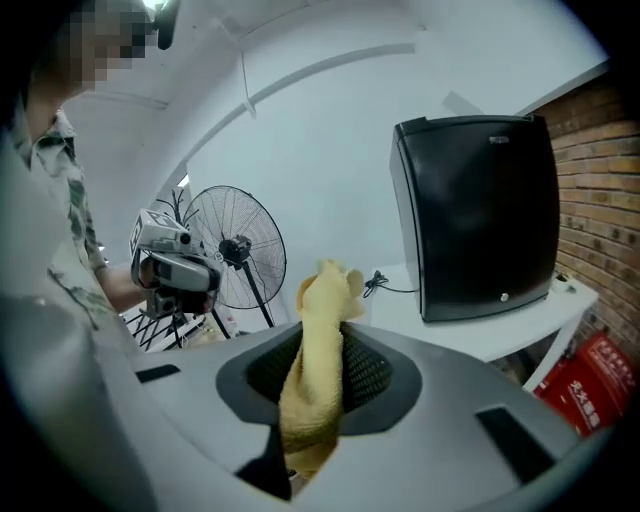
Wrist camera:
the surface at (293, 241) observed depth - 1.05 m
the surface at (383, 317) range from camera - 0.43 m
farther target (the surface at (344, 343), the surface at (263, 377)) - The surface at (344, 343)
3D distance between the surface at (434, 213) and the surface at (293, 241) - 0.90 m
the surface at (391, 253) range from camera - 0.86 m
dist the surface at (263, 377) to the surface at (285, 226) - 1.03 m
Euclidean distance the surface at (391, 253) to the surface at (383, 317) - 0.52 m
